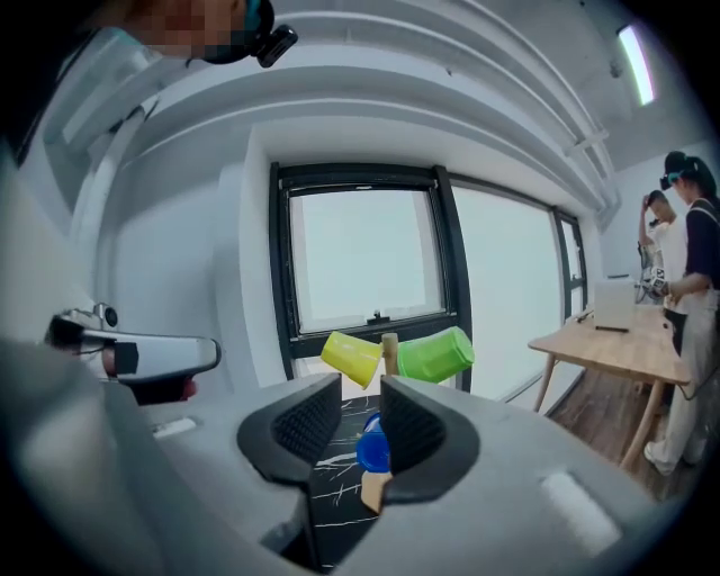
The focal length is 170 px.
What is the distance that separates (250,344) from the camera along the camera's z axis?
423 millimetres

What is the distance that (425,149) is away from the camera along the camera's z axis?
68.9 centimetres

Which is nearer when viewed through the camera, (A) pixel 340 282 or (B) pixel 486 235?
(A) pixel 340 282

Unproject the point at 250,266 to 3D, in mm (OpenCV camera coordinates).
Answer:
(-354, -78, 485)

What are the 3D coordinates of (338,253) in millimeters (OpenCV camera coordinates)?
(-115, -183, 833)

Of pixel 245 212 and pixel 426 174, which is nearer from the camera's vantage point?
pixel 245 212

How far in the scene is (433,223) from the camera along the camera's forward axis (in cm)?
88.5

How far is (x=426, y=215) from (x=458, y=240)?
23.7cm

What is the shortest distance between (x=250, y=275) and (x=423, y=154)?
99.7 centimetres

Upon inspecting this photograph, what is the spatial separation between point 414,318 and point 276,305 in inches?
26.04

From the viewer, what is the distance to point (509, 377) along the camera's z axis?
39.74 inches

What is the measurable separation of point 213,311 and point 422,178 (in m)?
1.115

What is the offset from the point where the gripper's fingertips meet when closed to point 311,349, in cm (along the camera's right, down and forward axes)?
(-22.0, 21.6, 62.6)

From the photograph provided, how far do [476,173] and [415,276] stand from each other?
2.782 feet

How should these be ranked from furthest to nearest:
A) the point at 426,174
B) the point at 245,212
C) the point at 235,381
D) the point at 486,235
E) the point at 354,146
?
the point at 486,235
the point at 426,174
the point at 354,146
the point at 245,212
the point at 235,381

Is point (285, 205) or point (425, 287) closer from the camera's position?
point (285, 205)

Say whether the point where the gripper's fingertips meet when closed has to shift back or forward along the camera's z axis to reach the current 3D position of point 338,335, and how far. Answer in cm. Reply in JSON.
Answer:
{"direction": "forward", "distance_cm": 13.7}

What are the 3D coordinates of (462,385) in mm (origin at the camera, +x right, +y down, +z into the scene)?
(588, 549, 818)

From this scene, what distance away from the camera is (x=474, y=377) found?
0.930 meters

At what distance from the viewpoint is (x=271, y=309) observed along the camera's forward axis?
64.4cm

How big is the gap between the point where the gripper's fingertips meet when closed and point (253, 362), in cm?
46.6

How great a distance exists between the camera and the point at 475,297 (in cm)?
93.0

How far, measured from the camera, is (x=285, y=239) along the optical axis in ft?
2.344

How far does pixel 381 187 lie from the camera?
0.799m

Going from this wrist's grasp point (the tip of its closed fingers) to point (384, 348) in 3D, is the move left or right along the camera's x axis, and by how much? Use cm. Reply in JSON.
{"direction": "right", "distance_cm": 3.8}

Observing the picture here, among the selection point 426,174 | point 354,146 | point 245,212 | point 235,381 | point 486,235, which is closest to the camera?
point 235,381

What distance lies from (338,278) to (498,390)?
1.473 meters
